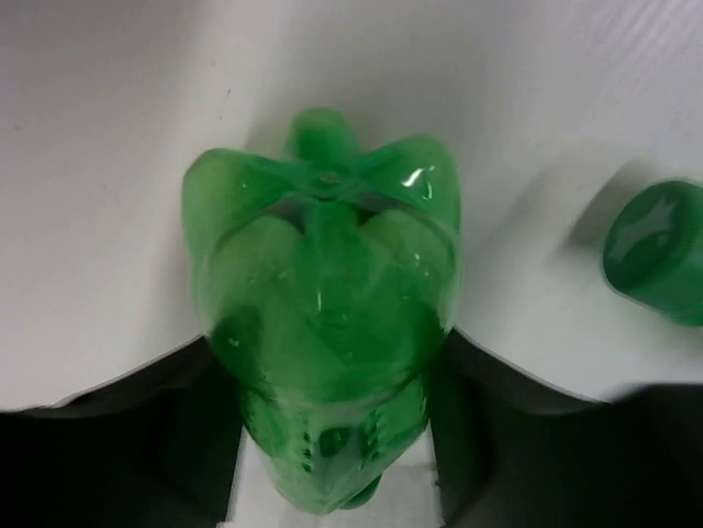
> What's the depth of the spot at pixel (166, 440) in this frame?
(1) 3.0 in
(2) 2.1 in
1
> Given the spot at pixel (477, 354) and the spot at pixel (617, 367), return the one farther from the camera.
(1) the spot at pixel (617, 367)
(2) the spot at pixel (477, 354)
1
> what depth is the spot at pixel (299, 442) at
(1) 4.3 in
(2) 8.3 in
1
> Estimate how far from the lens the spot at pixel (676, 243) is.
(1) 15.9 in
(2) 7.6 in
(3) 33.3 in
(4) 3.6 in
4
